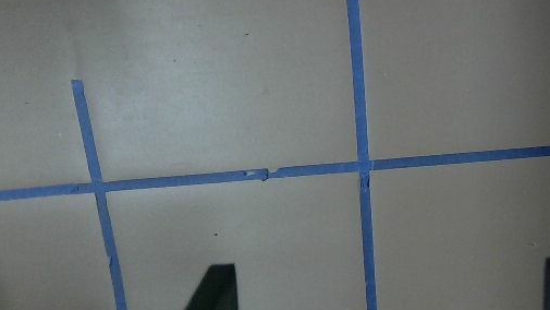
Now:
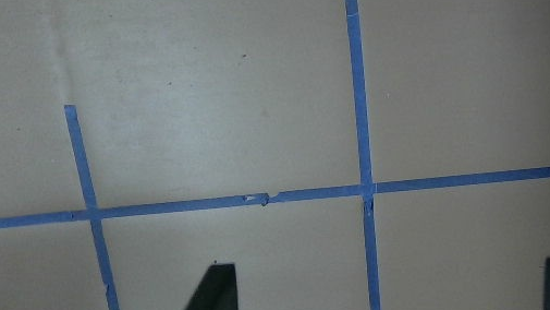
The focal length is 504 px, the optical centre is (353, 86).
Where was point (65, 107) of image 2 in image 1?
[72, 82]
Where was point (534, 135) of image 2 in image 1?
[525, 116]
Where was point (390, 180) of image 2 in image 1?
[386, 157]
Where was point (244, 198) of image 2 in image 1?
[245, 173]
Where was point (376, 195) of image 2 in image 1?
[372, 172]
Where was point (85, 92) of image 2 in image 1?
[92, 67]
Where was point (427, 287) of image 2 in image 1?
[420, 262]
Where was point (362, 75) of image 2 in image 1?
[360, 55]
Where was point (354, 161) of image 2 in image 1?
[351, 138]
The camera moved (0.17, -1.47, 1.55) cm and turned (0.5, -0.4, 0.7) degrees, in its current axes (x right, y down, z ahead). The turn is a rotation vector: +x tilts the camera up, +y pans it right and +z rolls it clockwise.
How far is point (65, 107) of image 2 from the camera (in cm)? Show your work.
Match in image 1: (72, 82)
Lens distortion: small
Corrected for the turn = (72, 82) rotated by (-0.5, 0.4, -0.7) degrees = (77, 90)
Shift in y = 90 − 107 = -17 px
Pixels from centre = 90 − 86 = 4 px
Depth = (focal length × move down − pixels from centre × move ahead) / shift = (504 × (-1.47) − 4 × 1.55) / (-17) = (-740.88 − 6.2) / (-17) = -747.08 / (-17) = 43.9 cm
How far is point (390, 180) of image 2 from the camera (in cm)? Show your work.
Match in image 1: (386, 157)
Lens distortion: small
Corrected for the turn = (386, 157) rotated by (-0.5, 0.4, -0.7) degrees = (390, 161)
Shift in y = 161 − 180 = -19 px
Pixels from centre = 161 − 86 = 75 px
Depth = (focal length × move down − pixels from centre × move ahead) / shift = (504 × (-1.47) − 75 × 1.55) / (-19) = (-740.88 − 116.25) / (-19) = -857.13 / (-19) = 45.1 cm
